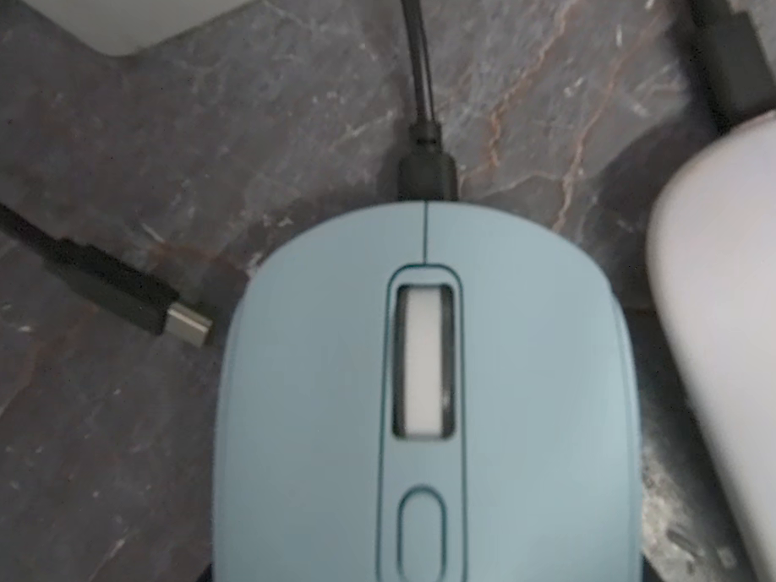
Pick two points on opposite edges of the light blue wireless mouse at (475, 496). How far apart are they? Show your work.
Physical size ≈ 5.3 cm
Opposite edges: (214, 496), (641, 496)
Size in the image = 641 − 214 = 427 px
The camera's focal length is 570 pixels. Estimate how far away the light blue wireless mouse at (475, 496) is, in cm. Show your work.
Distance = focal length × physical size / size in the image = 570 × 5.3 / 427 = 7.1 cm
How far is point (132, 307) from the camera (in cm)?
9.6
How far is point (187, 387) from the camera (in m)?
0.100
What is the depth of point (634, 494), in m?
0.070
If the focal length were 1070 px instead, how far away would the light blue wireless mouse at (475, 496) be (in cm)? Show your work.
Distance = focal length × physical size / size in the image = 1070 × 5.3 / 427 = 13.3 cm
